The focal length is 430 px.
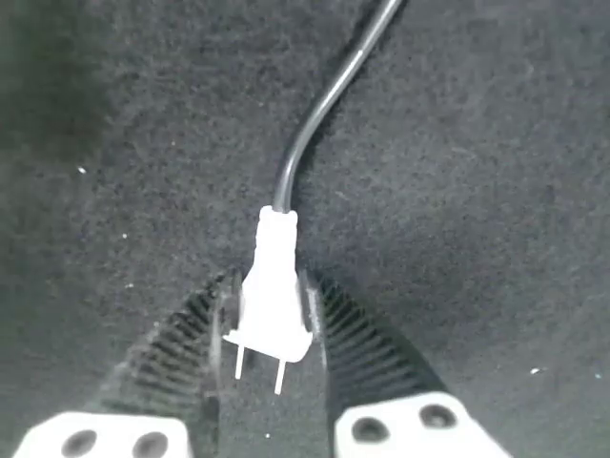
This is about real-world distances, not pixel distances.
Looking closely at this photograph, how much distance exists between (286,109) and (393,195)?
0.112ft

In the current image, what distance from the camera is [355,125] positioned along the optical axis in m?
0.10

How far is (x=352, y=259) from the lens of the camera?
117 mm

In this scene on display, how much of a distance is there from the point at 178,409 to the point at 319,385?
63 millimetres

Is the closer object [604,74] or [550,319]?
[604,74]

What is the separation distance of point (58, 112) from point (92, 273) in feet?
0.14

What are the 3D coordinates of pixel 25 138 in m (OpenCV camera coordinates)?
(-0.067, -0.021, 0.106)

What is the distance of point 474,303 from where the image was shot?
0.12 m

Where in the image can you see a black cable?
[324,105]

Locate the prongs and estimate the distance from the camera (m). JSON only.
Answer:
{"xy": [278, 377], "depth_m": 0.134}

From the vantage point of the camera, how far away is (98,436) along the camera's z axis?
7.2 centimetres

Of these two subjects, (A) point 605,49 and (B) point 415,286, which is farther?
(B) point 415,286

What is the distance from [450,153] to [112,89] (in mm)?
81

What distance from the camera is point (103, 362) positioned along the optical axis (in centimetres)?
13.4

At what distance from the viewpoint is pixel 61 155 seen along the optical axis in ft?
0.35

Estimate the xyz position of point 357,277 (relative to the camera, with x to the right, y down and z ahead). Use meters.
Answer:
(0.016, 0.015, 0.119)

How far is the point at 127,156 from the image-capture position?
4.22 inches

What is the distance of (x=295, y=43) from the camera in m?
0.10
